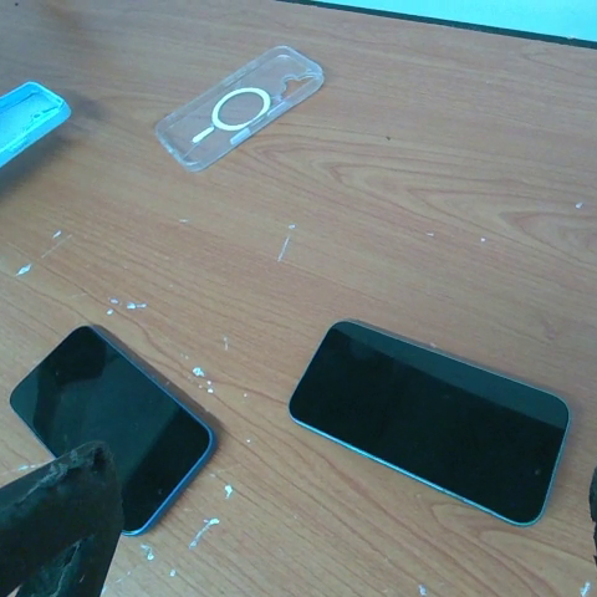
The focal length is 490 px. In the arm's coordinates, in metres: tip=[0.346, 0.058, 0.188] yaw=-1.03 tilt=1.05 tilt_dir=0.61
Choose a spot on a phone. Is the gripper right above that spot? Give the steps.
Phone: pixel (473, 432)
Going straight down, the gripper lands at: (400, 545)
Error right in the image ≈ 0.043 m
Error up in the image ≈ 0.054 m
Image right, in the arm's axes = (cos(yaw), sin(yaw)) = (cos(-1.03), sin(-1.03)) = (0.515, -0.857)
Image up, in the arm's axes = (-sin(yaw), cos(yaw)) = (0.857, 0.515)
Move = error right · image right + error up · image up = 0.043 · (0.515, -0.857) + 0.054 · (0.857, 0.515) = (0.068, -0.009) m
Goal = tip + move = (0.346, 0.058) + (0.068, -0.009) = (0.414, 0.049) m
Length of the move = √(0.068² + (-0.009)²) = 0.069 m
Lined up (within 0.02 m)? 0.069 ≥ 0.02, so no
